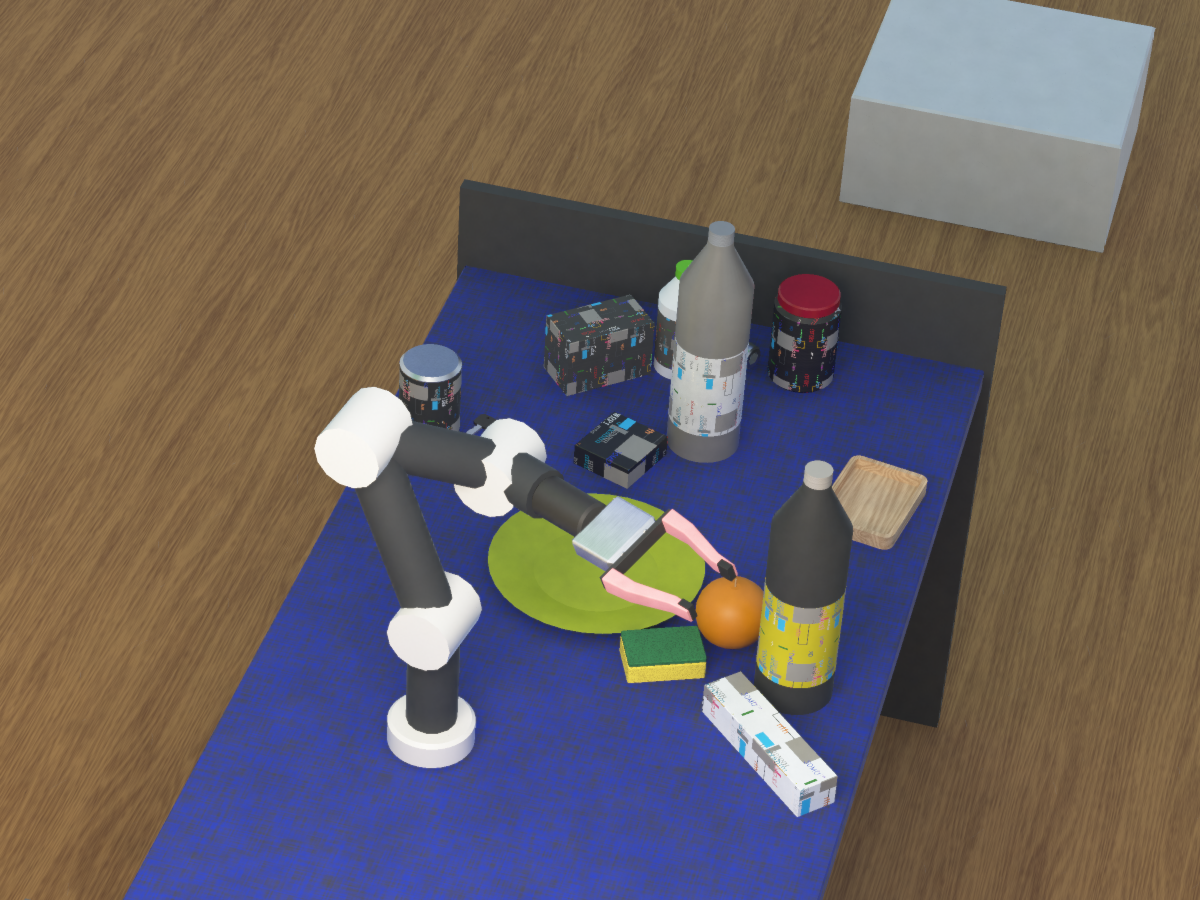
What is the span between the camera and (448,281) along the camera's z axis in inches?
213.67

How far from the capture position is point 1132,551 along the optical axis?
196.34 inches

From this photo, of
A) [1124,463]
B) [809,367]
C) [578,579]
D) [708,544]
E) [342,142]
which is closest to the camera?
[708,544]

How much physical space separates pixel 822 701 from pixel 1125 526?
4.502ft

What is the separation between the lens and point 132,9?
6.024 meters

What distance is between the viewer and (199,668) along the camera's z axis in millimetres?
4680

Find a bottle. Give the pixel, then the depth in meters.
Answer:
(804, 596), 3.666 meters

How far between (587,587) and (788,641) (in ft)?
1.002

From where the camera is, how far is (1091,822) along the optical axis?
4.536 meters

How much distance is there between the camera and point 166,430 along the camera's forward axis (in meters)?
5.089

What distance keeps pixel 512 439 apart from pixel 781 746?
0.444 meters

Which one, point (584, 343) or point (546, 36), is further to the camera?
point (546, 36)

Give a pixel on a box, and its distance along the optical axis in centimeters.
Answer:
(620, 450), 407.9 centimeters

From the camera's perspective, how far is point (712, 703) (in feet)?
12.270

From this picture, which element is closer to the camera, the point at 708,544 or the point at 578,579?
the point at 708,544

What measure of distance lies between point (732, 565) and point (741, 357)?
0.657m

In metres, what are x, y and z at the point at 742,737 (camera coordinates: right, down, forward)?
(0.154, 0.311, 3.701)

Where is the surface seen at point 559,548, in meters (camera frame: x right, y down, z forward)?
(-0.047, 0.114, 3.969)

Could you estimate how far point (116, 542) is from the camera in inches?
192.12
